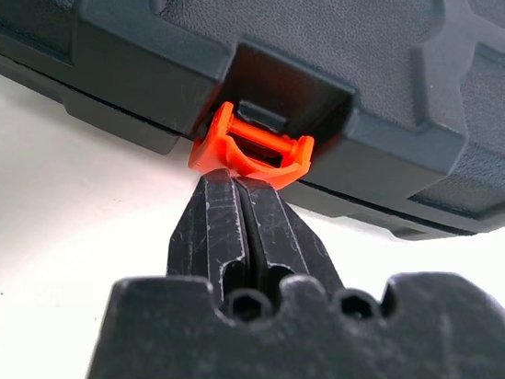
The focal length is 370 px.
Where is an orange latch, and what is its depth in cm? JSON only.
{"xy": [215, 152], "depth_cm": 9.8}
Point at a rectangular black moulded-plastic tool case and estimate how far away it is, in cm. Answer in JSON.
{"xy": [371, 54], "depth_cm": 10.2}
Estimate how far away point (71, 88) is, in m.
0.11
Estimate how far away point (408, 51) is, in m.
0.11
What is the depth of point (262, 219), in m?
0.07
